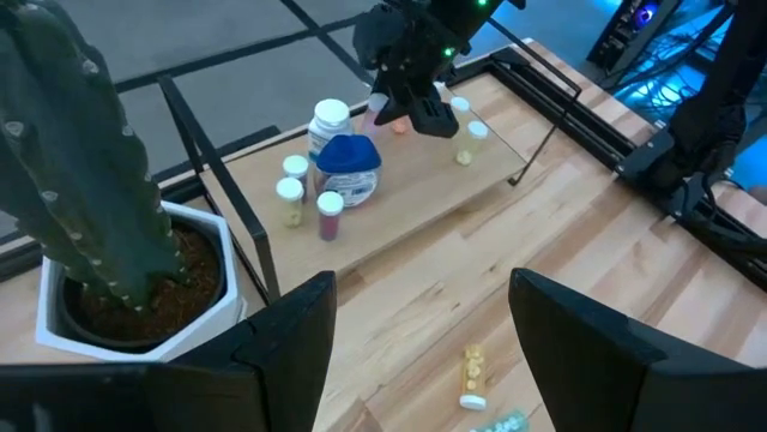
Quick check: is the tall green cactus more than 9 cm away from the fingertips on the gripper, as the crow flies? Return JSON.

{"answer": true}

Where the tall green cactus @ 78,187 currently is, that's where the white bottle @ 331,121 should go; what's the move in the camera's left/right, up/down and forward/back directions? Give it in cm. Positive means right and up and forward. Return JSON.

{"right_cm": -7.1, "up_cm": -9.6, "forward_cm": -26.9}

